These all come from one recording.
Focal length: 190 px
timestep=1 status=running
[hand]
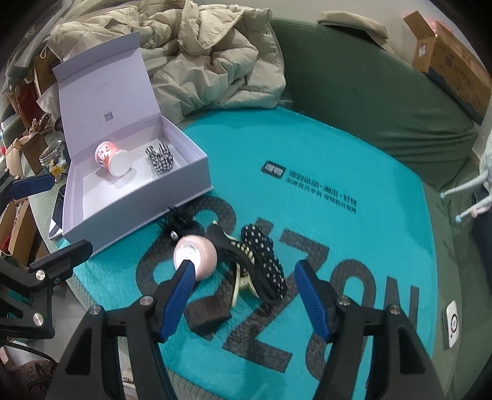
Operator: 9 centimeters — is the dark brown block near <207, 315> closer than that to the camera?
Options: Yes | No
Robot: No
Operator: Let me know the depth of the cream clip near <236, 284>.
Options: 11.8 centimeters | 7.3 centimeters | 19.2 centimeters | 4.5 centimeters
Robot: 19.2 centimeters
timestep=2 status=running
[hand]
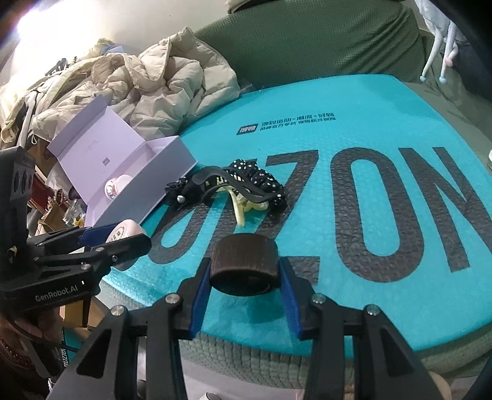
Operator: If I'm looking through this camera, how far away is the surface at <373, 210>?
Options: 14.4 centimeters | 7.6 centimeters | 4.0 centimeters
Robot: 14.4 centimeters
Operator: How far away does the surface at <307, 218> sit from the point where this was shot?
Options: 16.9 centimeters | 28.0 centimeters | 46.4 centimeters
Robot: 16.9 centimeters
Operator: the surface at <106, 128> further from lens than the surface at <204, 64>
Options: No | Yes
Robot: No
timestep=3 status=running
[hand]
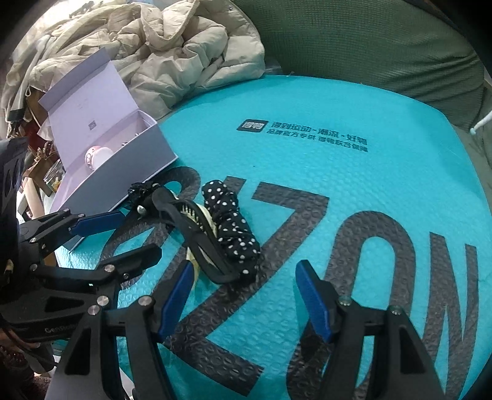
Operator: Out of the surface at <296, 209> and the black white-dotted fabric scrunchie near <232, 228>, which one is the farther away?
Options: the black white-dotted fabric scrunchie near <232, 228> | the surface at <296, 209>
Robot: the surface at <296, 209>
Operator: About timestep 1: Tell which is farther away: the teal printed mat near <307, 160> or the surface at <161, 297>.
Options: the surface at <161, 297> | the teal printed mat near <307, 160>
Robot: the teal printed mat near <307, 160>
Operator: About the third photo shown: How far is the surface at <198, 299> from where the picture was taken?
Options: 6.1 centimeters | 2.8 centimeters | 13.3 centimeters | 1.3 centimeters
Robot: 13.3 centimeters
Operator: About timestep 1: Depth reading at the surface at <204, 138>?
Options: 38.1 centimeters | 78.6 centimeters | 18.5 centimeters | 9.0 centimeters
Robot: 38.1 centimeters
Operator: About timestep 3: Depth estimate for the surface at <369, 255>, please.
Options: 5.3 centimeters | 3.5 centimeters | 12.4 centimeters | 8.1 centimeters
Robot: 12.4 centimeters
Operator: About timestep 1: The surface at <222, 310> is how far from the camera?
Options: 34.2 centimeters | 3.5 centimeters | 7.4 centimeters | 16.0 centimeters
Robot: 16.0 centimeters
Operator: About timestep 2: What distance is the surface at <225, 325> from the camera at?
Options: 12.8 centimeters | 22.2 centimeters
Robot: 12.8 centimeters
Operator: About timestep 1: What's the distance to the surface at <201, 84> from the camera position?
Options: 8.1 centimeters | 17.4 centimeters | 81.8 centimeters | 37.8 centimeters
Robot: 37.8 centimeters
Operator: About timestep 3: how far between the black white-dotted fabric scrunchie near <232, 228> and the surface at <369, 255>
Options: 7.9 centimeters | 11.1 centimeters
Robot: 11.1 centimeters
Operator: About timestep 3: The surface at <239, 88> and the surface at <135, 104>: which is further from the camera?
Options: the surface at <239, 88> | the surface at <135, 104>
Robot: the surface at <239, 88>
